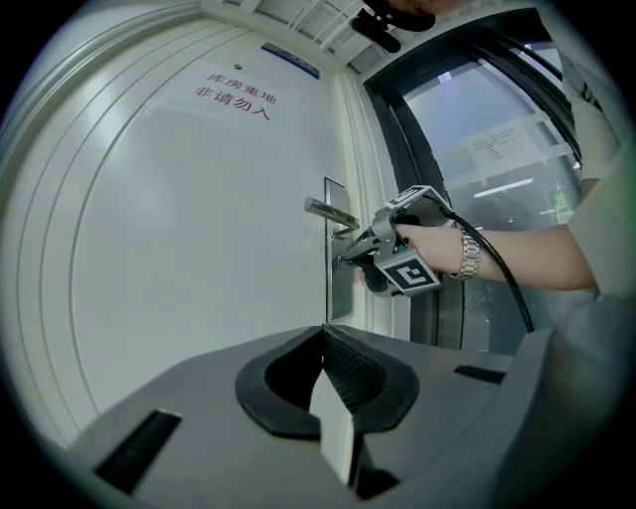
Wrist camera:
1. Depth to the spot at 236,205, please. I need it in centimetres.
Approximately 21.4 cm.
2. Tell me the depth offset from the spot at 440,237 to the spot at 284,129. I need it in centimetres.
Approximately 14.6 cm.
3. Which is the more distant of the spot at 318,125 and the spot at 239,337?
The spot at 318,125.
4. what depth is the spot at 313,220 at
I need it in centimetres.
Approximately 30.5 cm.
